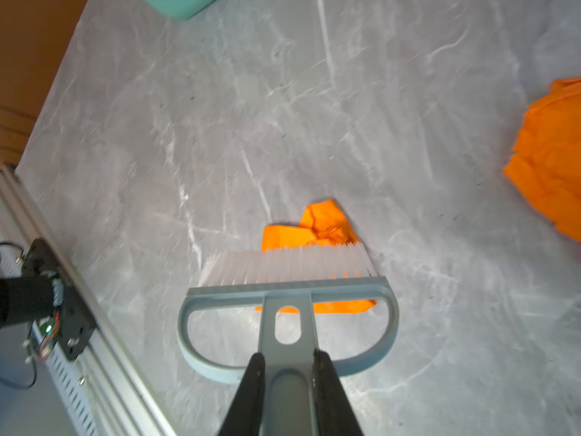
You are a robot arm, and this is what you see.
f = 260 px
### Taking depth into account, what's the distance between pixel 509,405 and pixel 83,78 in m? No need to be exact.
0.65 m

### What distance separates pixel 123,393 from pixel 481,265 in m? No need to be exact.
0.42 m

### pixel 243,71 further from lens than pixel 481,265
Yes

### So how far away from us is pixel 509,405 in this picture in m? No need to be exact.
0.18 m

